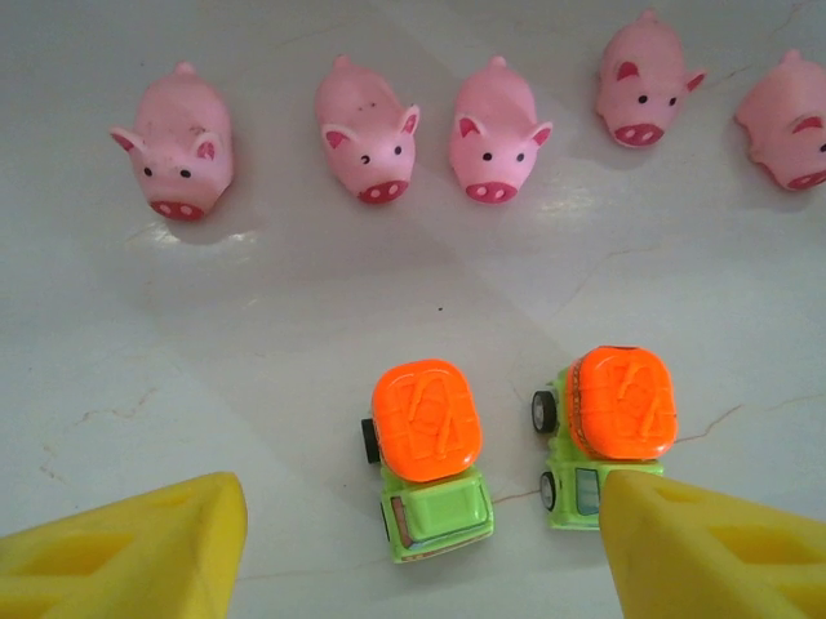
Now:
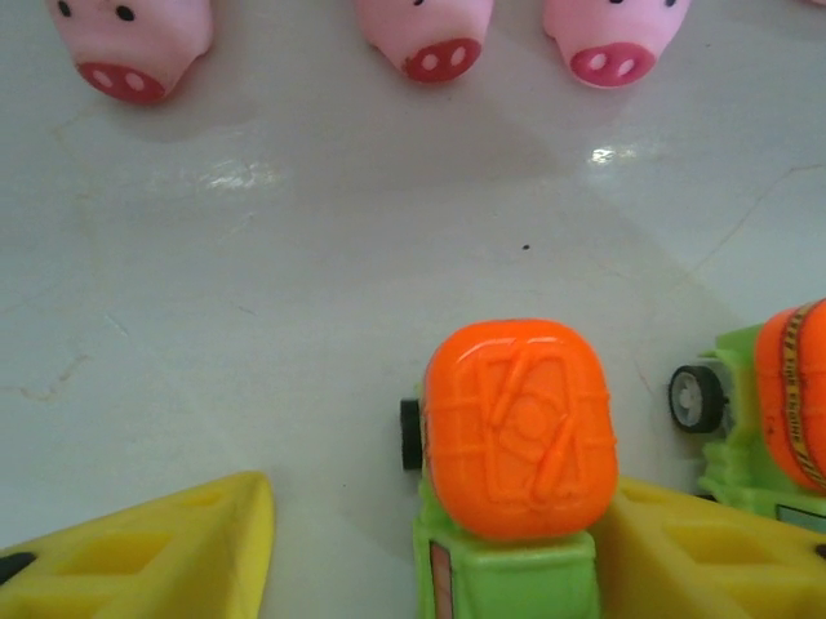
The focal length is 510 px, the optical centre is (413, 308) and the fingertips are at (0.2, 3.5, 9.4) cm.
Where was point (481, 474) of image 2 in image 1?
[407, 446]
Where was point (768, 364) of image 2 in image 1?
[568, 387]
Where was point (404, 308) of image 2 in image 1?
[362, 355]
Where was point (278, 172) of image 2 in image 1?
[280, 262]
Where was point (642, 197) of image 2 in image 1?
[513, 277]
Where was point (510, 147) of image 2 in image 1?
[429, 244]
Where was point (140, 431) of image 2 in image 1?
[192, 435]
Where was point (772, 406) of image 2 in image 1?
[570, 411]
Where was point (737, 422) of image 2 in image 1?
[561, 423]
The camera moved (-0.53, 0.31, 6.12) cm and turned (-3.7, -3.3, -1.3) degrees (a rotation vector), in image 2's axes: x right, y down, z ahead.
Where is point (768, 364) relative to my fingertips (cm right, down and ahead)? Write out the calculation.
Same point in image 1: (568, 387)
Lens distortion: small
Without the rotation = (568, 387) rotated by (3.7, 3.3, 1.3) degrees = (598, 359)
Shift in x = 598 - 768 = -170 px
Pixels from centre = 598 - 413 = 185 px
Depth = (focal length * move right - pixels from centre * move ahead) / shift = (510 * (-0.53) - 185 * 6.12) / (-170) = (-270.3 - 1132.2) / (-170) = -1402.5 / (-170) = 8.2 cm
Right of the camera = (x - centre x) * depth / focal length = (768 - 413) * 8.2 / 510 = 5.7 cm
Down from the camera = (y - centre y) * depth / focal length = (364 - 308) * 8.2 / 510 = 0.9 cm
Offset = (right, down, depth) - fingertips = (5.7, 0.9, 8.2) - (0.2, 3.5, 9.4) = (5.5, -2.6, -1.2) cm
Between the fingers? no
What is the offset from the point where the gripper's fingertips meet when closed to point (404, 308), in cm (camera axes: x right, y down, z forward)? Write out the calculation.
Same point in image 1: (362, 355)
Lens distortion: small
Without the rotation = (362, 355) rotated by (3.7, 3.3, 1.3) degrees = (391, 321)
Shift in x = 391 - 404 = -13 px
Pixels from centre = 391 - 413 = -22 px
Depth = (focal length * move right - pixels from centre * move ahead) / shift = (510 * (-0.53) - (-22) * 6.12) / (-13) = (-270.3 - (-134.64)) / (-13) = -135.66 / (-13) = 10.4 cm
Right of the camera = (x - centre x) * depth / focal length = (404 - 413) * 10.4 / 510 = -0.2 cm
Down from the camera = (y - centre y) * depth / focal length = (308 - 308) * 10.4 / 510 = 0.0 cm
Offset = (right, down, depth) - fingertips = (-0.2, 0.0, 10.4) - (0.2, 3.5, 9.4) = (-0.4, -3.5, 1.0) cm
Between the fingers? no
